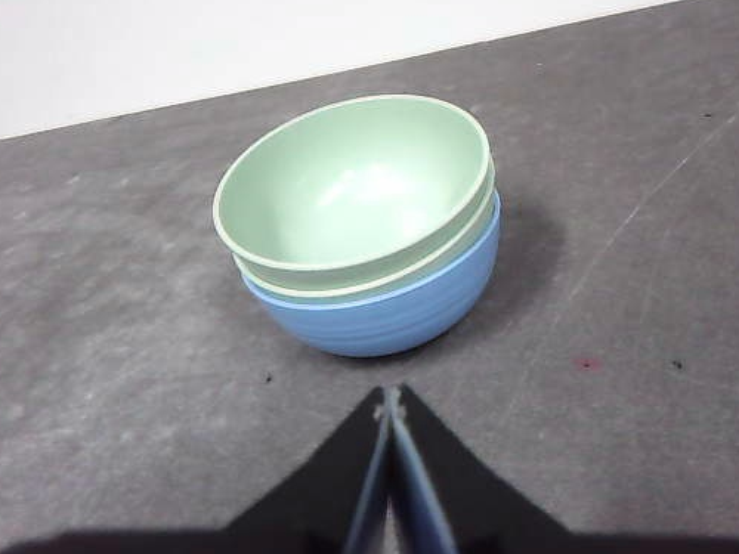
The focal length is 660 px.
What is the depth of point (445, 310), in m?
0.305
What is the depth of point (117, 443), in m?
0.334
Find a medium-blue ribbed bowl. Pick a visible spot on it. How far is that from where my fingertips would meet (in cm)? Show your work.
Where the fingertips would meet: pixel (391, 402), depth: about 13.4 cm
Medium-blue ribbed bowl: pixel (385, 324), depth: about 29.5 cm
Ahead = object depth - fingertip depth = 29.5 - 13.4 = 16.1 cm
Right of the fingertips: about -0.3 cm
Down from the fingertips: about -0.4 cm
Straight-line distance = sqrt(ahead^2 + right^2 + down^2) = sqrt(16.1^2 + (-0.3)^2 + (-0.4)^2) = 16.1 cm
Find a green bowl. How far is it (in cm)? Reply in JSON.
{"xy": [365, 183], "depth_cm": 37.8}
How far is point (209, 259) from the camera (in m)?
0.472
